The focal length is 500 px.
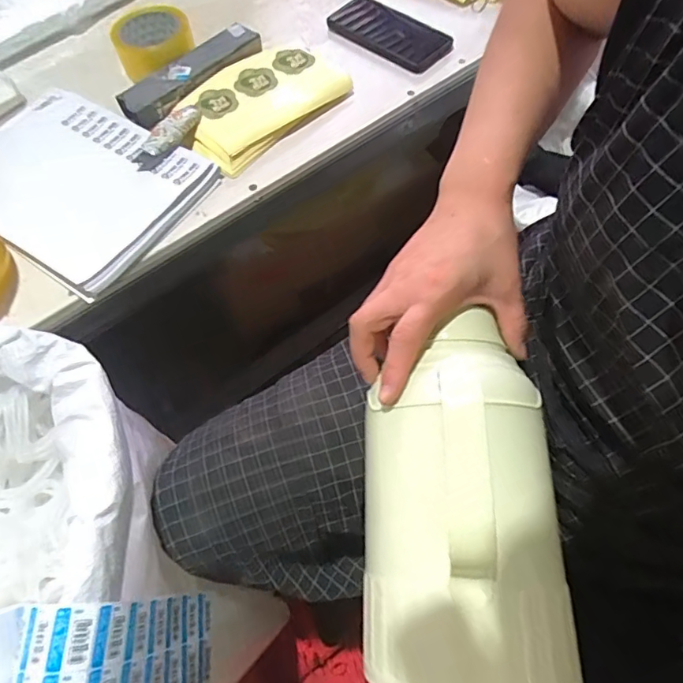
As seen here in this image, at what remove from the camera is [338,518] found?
45.8 cm

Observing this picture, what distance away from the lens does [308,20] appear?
701 mm

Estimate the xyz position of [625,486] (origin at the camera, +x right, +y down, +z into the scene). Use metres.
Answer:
(0.196, 0.100, 0.360)

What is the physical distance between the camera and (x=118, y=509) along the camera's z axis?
0.37m

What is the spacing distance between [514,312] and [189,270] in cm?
38.3

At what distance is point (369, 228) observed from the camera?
39.96 inches

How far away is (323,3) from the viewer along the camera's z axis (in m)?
0.71

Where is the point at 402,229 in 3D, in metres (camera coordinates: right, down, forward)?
(0.130, -0.242, 1.074)

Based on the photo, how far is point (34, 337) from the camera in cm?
42.2

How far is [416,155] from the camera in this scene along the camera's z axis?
96.9 centimetres

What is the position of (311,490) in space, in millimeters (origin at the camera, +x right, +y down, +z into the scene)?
(-26, 127, 434)

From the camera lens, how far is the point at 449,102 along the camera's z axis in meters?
0.68

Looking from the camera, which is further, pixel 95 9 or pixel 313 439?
pixel 95 9

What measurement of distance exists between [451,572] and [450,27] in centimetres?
69.3

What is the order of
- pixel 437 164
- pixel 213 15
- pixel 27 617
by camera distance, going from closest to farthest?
pixel 27 617, pixel 213 15, pixel 437 164

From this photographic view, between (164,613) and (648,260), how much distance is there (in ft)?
1.38

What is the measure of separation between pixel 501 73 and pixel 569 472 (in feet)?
1.00

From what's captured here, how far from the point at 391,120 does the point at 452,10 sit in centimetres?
22.4

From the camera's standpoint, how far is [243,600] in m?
0.53

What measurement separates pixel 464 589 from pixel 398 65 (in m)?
0.62

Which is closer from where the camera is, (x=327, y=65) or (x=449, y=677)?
(x=449, y=677)

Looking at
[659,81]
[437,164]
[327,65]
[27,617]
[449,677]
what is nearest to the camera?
[659,81]
